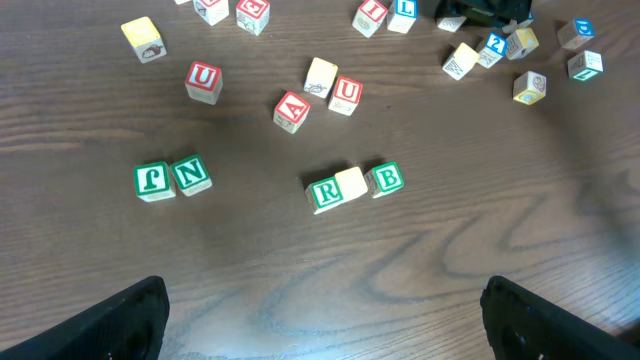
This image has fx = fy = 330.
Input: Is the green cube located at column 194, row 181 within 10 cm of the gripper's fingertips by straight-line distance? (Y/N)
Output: N
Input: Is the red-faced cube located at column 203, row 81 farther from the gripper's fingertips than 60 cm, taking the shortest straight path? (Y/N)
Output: N
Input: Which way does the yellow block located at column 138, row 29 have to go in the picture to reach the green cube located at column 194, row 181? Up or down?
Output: Down
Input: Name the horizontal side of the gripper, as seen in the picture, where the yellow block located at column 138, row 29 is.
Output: Left
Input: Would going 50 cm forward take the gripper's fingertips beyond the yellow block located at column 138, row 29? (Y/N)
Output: Y
